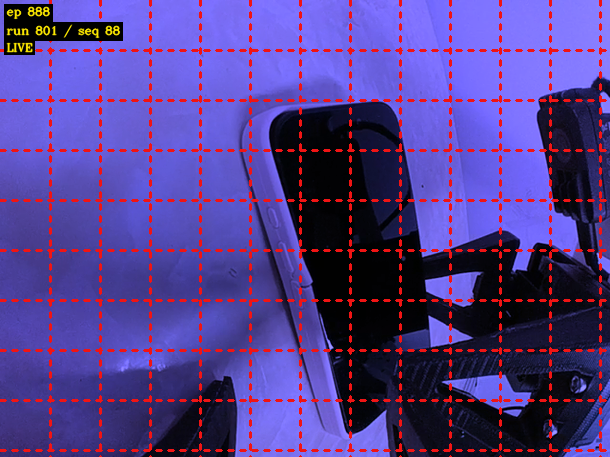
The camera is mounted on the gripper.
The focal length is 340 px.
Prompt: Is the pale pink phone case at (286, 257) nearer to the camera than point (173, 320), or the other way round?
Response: point (173, 320)

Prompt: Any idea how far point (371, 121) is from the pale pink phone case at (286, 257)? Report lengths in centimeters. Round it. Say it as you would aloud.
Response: seven centimetres

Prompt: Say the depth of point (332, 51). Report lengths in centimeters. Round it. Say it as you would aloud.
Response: seventeen centimetres

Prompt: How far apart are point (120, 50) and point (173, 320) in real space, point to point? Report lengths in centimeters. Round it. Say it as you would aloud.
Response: eight centimetres

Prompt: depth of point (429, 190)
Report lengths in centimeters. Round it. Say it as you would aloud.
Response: twenty-nine centimetres

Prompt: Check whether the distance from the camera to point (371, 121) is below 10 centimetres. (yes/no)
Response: no

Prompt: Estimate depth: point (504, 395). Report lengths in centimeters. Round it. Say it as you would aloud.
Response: fifty-two centimetres

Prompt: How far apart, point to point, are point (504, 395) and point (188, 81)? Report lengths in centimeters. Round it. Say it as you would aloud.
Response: seventy-one centimetres

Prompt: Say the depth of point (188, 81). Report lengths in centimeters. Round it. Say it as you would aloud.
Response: nine centimetres

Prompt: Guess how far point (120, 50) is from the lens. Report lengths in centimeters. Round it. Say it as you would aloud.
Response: seven centimetres

